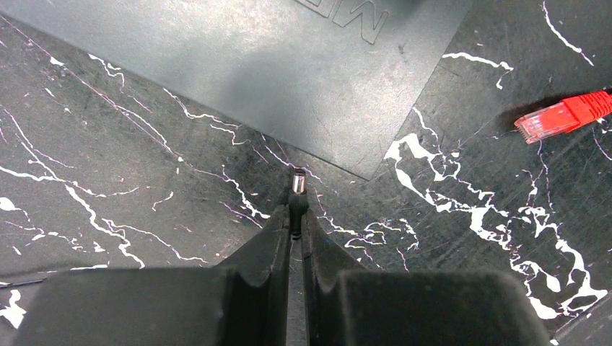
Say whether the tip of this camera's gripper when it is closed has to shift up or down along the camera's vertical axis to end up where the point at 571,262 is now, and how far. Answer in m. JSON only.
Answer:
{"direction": "down", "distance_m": 0.032}

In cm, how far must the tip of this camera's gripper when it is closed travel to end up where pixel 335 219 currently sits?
2.0

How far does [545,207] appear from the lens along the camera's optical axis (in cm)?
16.4

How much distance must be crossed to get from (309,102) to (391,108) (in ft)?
0.099

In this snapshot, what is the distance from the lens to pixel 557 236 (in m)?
0.171

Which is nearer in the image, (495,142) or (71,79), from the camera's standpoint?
(71,79)

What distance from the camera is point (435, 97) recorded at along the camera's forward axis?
13.9cm

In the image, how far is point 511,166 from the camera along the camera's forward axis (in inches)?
6.05

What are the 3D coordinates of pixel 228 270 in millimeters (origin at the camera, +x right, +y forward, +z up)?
(-8, 35, -11)

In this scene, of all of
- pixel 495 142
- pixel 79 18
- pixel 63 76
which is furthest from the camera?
pixel 495 142

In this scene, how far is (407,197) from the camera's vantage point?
15.4cm

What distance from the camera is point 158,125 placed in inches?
5.19

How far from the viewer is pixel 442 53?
0.109 m

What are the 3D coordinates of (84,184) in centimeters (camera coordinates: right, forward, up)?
(-9.6, 13.7, -0.4)

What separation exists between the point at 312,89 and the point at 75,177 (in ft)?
0.364

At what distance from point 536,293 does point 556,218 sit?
49 mm

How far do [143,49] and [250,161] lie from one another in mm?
60

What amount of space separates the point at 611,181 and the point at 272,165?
0.178 meters

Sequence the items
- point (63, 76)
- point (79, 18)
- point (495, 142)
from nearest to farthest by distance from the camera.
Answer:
point (79, 18), point (63, 76), point (495, 142)

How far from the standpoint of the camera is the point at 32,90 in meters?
0.123

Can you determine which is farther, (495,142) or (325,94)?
(495,142)

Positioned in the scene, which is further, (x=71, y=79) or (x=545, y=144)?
(x=545, y=144)

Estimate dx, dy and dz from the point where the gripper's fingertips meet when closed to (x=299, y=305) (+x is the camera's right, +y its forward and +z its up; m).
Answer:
(0.002, 0.021, -0.053)

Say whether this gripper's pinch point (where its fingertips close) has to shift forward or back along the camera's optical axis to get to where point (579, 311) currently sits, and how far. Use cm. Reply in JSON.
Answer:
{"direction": "forward", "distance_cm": 4.2}

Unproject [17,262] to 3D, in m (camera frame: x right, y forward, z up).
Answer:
(-0.134, 0.146, -0.041)

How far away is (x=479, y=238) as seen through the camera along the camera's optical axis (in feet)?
0.545

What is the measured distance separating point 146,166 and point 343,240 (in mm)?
99
